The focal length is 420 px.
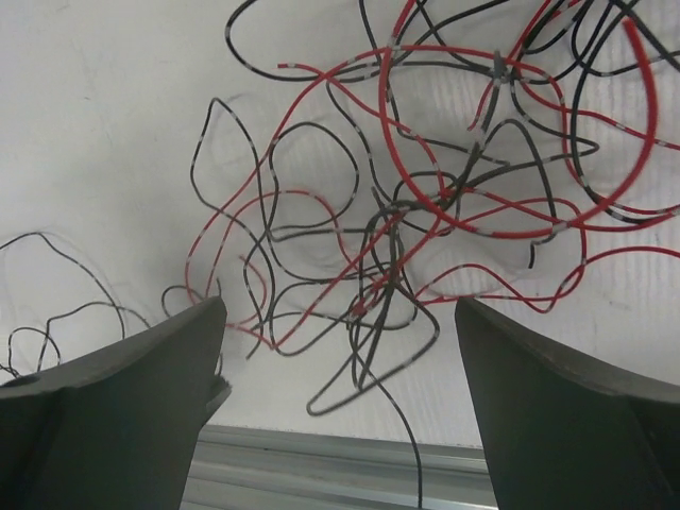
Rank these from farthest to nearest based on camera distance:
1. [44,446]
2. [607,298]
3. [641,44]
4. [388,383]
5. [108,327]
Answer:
[108,327] > [388,383] > [607,298] > [641,44] > [44,446]

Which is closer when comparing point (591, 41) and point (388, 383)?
point (591, 41)

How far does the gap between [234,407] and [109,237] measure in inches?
5.59

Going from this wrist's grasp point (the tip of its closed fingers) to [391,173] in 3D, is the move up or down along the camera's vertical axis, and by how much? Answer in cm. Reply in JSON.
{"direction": "up", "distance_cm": 5.4}

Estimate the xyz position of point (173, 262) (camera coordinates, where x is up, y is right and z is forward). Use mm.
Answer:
(-4, -105, 257)

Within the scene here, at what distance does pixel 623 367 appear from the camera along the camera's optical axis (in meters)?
0.175

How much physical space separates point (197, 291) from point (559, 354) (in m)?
0.217

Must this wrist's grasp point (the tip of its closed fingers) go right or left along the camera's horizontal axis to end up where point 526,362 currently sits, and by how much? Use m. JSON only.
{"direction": "right", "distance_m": 0.043}

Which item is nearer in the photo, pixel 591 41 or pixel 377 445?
pixel 591 41

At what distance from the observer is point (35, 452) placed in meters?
0.058

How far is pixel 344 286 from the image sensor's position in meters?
0.215

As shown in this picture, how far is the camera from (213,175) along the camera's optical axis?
0.223 meters

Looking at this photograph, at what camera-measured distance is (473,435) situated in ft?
0.720

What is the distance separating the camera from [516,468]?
97mm

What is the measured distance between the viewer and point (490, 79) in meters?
0.156

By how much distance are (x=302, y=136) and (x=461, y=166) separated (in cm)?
7.5

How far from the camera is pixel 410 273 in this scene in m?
0.198

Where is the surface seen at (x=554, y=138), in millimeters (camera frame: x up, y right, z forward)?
(44, 80, 154)

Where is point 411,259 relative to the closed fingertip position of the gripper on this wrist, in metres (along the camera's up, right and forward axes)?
(0.016, 0.034, 0.045)

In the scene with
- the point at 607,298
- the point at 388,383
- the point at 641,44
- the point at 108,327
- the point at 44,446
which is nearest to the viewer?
the point at 44,446

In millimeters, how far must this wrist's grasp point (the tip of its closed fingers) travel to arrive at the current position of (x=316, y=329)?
88

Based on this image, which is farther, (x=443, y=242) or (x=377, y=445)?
(x=377, y=445)

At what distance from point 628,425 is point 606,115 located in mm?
126

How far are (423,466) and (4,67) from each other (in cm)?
35.7

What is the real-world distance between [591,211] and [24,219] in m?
0.357

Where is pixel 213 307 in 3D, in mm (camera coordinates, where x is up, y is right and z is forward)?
(-17, -42, 134)

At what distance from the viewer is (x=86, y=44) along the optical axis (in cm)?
22.9
